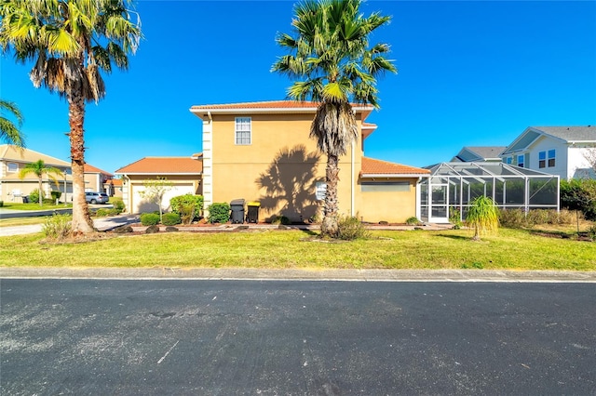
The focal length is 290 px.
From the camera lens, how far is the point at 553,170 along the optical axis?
25.3 meters

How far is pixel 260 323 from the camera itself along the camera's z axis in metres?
3.96

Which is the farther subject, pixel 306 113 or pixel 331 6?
pixel 306 113

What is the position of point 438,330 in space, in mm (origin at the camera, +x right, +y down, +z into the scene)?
(1823, 1726, 3766)

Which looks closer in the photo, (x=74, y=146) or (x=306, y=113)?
(x=74, y=146)

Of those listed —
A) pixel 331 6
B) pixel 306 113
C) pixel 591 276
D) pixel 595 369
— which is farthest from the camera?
pixel 306 113

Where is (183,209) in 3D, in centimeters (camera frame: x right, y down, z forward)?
(-587, 60, 1489)

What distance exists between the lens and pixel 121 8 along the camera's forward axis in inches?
421

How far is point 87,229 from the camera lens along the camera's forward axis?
10.6 meters

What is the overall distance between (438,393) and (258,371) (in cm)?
167

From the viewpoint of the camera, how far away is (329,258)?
7562mm

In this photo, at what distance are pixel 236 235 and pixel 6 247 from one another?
7.12m

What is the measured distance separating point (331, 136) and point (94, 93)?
8.89 metres

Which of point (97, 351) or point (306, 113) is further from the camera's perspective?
point (306, 113)

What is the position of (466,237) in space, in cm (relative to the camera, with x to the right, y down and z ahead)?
(649, 153, 1118)

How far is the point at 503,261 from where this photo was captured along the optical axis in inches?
283

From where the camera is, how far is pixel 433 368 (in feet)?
9.62

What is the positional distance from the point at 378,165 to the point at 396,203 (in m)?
2.32

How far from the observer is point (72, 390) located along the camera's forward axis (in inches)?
103

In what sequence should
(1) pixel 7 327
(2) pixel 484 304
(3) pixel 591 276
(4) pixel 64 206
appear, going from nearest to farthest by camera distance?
(1) pixel 7 327
(2) pixel 484 304
(3) pixel 591 276
(4) pixel 64 206

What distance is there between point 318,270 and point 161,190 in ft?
45.0

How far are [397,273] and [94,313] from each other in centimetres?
564

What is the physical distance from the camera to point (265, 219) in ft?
52.6
